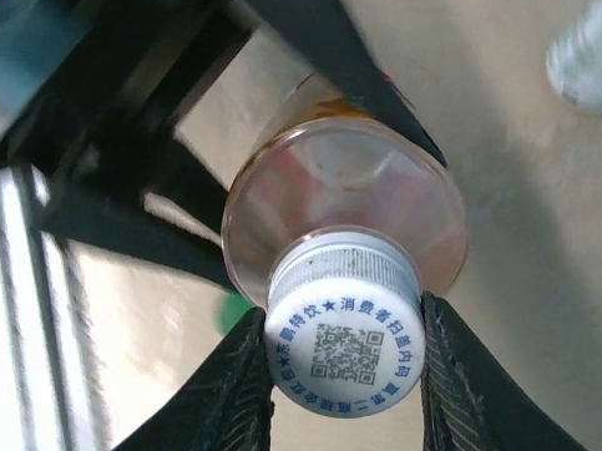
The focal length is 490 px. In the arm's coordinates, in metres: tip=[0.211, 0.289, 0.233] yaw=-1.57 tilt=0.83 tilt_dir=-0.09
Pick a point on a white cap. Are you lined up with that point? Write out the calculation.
White cap: at (344, 325)
Going straight down, the gripper lands at: (316, 331)
Error right in the image ~ -0.001 m
Error up in the image ~ 0.000 m
Image right, in the arm's axes = (cos(yaw), sin(yaw)) = (cos(-1.57), sin(-1.57)) = (0.001, -1.000)
Image up, in the arm's axes = (-sin(yaw), cos(yaw)) = (1.000, 0.001)
Move = error right * image right + error up * image up = -0.001 * (0.001, -1.000) + 0.000 * (1.000, 0.001) = (0.000, 0.001) m
Target = tip + move = (0.211, 0.289) + (0.000, 0.001) = (0.211, 0.290) m
Length of the move = sqrt(0.000**2 + 0.001**2) = 0.001 m
Lined up (within 0.02 m)? 0.001 < 0.02, so yes
